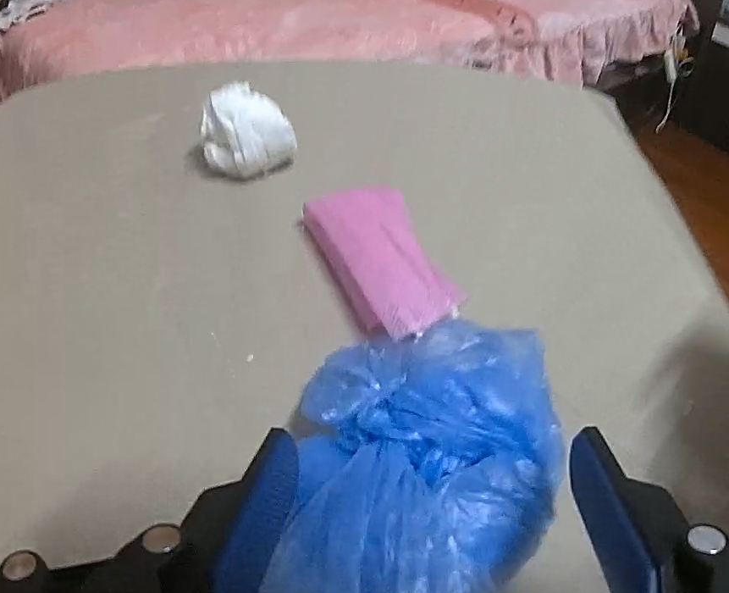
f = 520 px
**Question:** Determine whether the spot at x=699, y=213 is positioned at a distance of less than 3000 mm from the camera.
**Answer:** Yes.

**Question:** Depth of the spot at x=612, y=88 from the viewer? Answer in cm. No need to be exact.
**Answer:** I'd say 113 cm.

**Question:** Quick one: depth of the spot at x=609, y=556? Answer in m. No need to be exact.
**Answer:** 0.08 m, roughly.

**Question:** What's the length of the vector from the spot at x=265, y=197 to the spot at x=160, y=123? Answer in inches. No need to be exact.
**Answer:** Around 5 in.

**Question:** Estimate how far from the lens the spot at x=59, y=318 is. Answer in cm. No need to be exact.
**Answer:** 20 cm from the camera.

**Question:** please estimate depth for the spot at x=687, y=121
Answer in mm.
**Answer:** 1493 mm from the camera.

